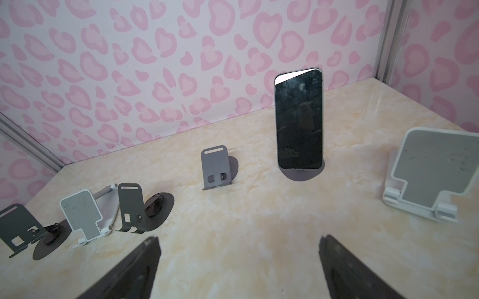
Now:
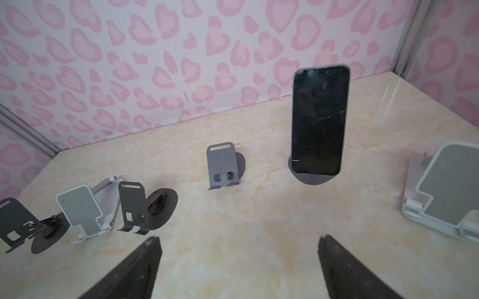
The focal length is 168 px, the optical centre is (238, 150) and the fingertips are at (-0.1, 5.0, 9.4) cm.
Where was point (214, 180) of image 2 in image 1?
[208, 181]
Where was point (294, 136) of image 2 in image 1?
[278, 134]
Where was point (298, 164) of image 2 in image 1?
[283, 159]
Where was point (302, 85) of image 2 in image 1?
[282, 88]
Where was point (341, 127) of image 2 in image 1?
[319, 123]
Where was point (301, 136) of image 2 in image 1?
[284, 134]
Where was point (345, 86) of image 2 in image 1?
[319, 86]
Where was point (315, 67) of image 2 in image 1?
[292, 71]
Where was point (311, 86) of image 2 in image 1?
[290, 88]
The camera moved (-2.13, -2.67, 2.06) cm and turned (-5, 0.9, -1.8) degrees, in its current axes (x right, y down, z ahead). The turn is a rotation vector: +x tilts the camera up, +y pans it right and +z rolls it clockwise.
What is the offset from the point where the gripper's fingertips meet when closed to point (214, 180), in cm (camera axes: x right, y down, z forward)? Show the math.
Match in image 1: (208, 181)
Lens distortion: small
With the camera's turn undone = (208, 181) rotated by (5, -0.9, 1.8) degrees = (205, 165)
Disparity in y = 165 - 180 = -15 px
Pixels from centre = 165 - 150 = 15 px
Depth = (focal length * move down - pixels from centre * move ahead) / disparity = (168 * (-2.67) - 15 * 2.06) / (-15) = (-448.56 - 30.9) / (-15) = -479.46 / (-15) = 32.0 cm
Right of the camera ≈ -4.4 cm
Down from the camera ≈ 5.5 cm
Offset = (right, down, depth) - fingertips = (-4.4, 5.5, 32.0) - (-0.1, 5.0, 9.4) = (-4.3, 0.5, 22.6) cm
Would the fingertips close on that exact spot? no
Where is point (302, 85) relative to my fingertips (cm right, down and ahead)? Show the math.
Match in image 1: (282, 88)
Lens distortion: small
With the camera's turn undone = (282, 88) rotated by (5, -0.9, 1.8) degrees = (283, 72)
Disparity in x = 283 - 302 = -19 px
Pixels from centre = 283 - 238 = 45 px
Depth = (focal length * move right - pixels from centre * move ahead) / disparity = (168 * (-2.13) - 45 * 2.06) / (-19) = (-357.84 - 92.7) / (-19) = -450.54 / (-19) = 23.7 cm
Right of the camera ≈ 9.1 cm
Down from the camera ≈ -8.5 cm
Offset = (right, down, depth) - fingertips = (9.1, -8.5, 23.7) - (-0.1, 5.0, 9.4) = (9.2, -13.5, 14.3) cm
Would the fingertips close on that exact spot? no
